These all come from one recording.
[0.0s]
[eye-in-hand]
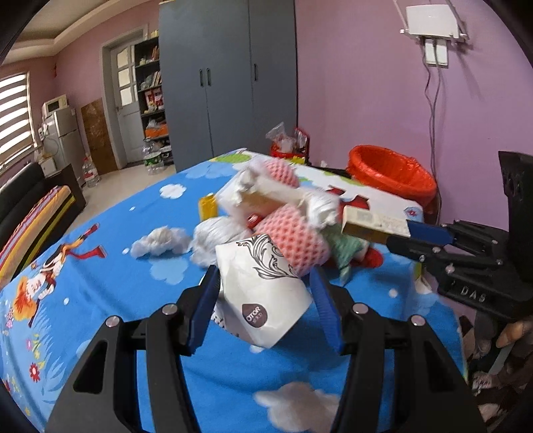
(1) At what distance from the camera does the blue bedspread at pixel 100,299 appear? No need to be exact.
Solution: 19 cm
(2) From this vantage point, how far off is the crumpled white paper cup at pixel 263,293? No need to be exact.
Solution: 10 cm
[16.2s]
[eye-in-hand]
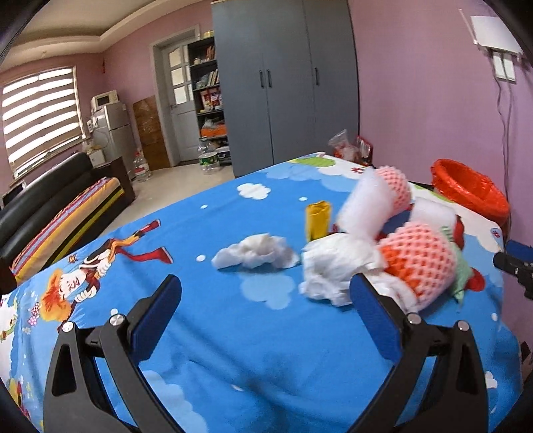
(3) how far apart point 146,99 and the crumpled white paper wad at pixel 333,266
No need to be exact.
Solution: 345 cm
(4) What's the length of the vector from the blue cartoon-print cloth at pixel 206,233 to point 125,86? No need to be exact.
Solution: 363 cm
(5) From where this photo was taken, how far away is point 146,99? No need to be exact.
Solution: 236 cm
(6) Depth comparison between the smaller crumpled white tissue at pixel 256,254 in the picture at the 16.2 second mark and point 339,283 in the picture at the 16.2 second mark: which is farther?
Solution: the smaller crumpled white tissue at pixel 256,254 in the picture at the 16.2 second mark
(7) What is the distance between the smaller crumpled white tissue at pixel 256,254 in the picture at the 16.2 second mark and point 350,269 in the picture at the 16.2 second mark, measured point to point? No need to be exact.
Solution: 11 cm
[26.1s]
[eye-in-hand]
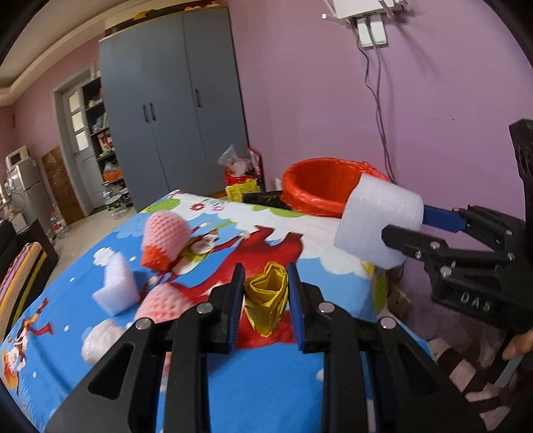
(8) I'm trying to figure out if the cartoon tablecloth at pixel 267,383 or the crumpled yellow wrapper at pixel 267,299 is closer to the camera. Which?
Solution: the crumpled yellow wrapper
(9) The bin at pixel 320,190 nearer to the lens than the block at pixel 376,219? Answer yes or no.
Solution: no
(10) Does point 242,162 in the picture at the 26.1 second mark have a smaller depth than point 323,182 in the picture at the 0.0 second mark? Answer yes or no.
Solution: no
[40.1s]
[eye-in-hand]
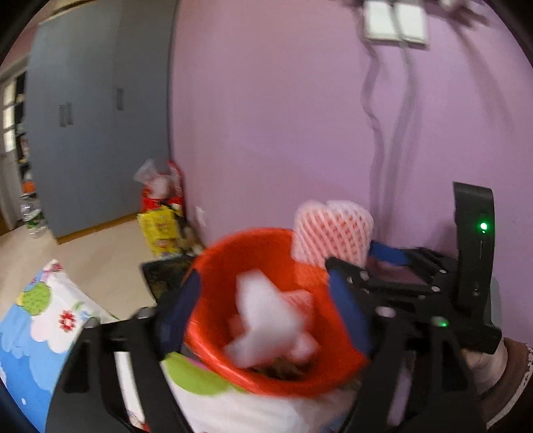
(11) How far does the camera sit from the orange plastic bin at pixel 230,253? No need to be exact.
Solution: 30 cm
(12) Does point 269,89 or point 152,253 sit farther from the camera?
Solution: point 152,253
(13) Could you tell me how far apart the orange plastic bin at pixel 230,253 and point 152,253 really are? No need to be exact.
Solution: 98 cm
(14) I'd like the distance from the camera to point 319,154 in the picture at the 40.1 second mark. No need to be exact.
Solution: 32 cm
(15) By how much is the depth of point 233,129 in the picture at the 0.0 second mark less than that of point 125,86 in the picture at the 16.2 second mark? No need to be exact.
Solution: 49 cm
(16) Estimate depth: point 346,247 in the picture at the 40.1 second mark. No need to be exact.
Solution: 20 cm
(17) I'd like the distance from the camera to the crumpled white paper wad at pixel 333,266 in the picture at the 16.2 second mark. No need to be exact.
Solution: 17 cm
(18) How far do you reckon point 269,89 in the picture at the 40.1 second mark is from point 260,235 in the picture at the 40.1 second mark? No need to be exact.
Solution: 30 cm
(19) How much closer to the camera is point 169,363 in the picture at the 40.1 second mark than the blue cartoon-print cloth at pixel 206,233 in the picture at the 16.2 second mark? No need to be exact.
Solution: 15 cm
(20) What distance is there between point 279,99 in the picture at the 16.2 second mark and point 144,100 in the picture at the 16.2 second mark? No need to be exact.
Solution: 230 cm
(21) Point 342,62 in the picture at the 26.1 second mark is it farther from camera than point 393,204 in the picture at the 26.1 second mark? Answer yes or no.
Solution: yes
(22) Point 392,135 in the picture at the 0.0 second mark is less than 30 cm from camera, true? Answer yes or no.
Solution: no
